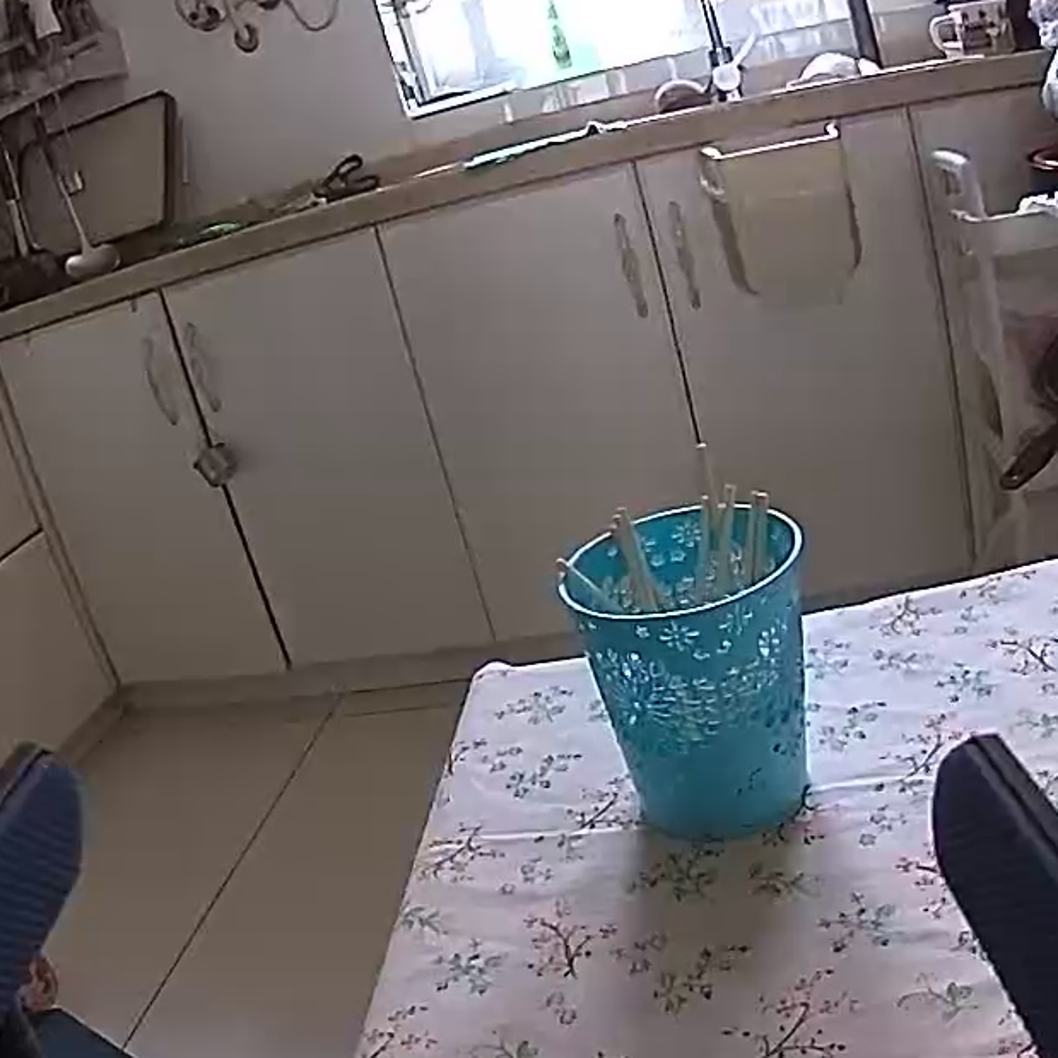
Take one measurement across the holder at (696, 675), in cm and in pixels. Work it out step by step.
True span ≈ 10.8 cm
Edge pixels: (602, 696), (803, 667)
Span in pixels = sqrt((803 - 602)^2 + (696 - 667)^2) = 203 px
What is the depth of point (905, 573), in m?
1.44
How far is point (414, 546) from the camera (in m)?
1.59
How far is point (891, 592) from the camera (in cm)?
145.7
